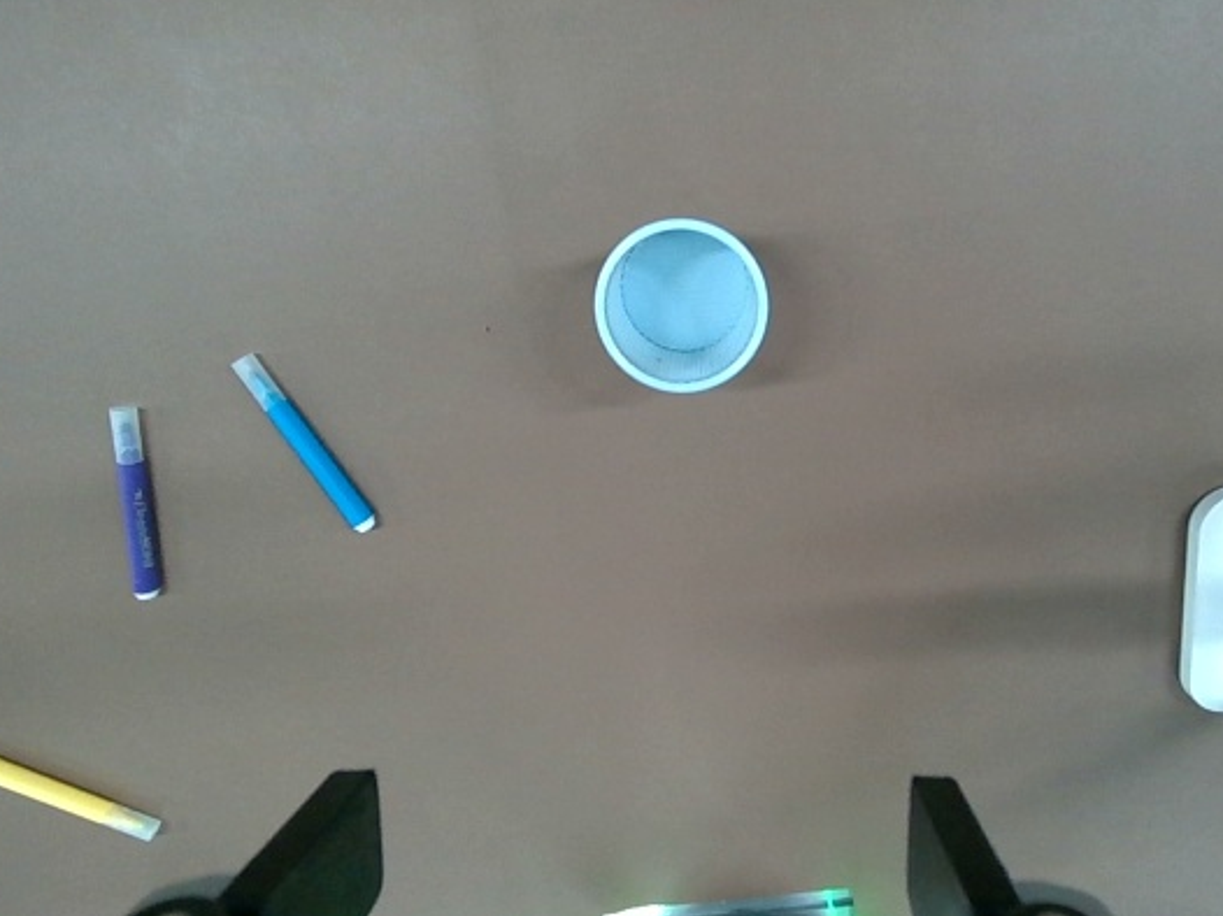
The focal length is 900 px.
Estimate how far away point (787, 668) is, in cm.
63.8
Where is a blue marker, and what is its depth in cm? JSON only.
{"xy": [252, 373], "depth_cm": 56.4}
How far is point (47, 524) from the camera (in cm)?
59.4
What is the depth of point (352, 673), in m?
0.63
